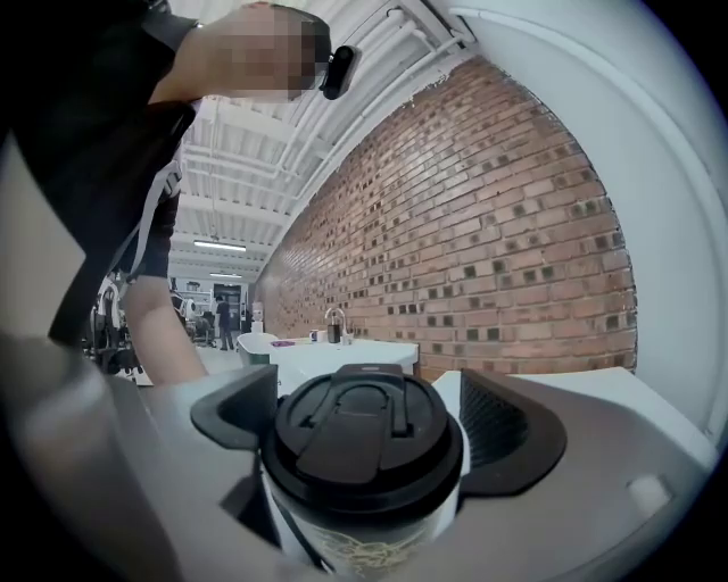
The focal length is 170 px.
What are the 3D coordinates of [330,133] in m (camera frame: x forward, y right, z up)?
(1.495, -0.422, 1.682)

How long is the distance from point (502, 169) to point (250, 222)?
398.2 cm

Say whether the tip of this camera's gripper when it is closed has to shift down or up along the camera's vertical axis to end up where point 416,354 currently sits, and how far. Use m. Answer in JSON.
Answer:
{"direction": "down", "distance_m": 0.254}

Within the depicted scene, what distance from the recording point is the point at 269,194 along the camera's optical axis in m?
2.372

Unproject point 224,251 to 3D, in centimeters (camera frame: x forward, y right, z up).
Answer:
(366.9, -374.7, 91.7)

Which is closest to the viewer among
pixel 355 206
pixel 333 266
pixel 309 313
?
pixel 355 206

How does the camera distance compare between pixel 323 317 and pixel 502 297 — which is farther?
pixel 323 317

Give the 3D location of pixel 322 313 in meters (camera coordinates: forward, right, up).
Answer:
(1.478, -0.409, -0.230)

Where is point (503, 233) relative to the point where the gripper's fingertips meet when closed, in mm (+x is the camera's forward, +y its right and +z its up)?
(407, 489, 245)

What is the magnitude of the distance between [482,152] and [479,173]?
108 mm

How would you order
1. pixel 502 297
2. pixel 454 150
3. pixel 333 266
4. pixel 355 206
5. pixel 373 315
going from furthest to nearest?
pixel 333 266, pixel 355 206, pixel 373 315, pixel 454 150, pixel 502 297

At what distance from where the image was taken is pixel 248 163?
158.6 centimetres

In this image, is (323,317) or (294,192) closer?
(323,317)

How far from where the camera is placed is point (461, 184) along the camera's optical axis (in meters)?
0.631

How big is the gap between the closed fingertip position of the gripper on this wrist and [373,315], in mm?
895

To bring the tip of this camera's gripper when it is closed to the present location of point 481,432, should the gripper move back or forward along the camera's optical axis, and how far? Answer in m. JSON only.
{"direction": "back", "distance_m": 0.046}

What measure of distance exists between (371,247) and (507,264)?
0.737m

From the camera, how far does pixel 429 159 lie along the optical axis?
0.748 meters

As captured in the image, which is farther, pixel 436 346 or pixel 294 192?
pixel 294 192

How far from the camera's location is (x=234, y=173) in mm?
1727

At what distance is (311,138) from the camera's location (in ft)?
4.204

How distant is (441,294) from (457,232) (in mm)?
269

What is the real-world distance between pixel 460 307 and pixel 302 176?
222.1cm

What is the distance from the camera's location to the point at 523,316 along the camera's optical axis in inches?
17.82

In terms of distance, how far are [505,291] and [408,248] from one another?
47.6 cm

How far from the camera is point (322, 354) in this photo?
33.25 inches

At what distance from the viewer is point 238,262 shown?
4.000 m
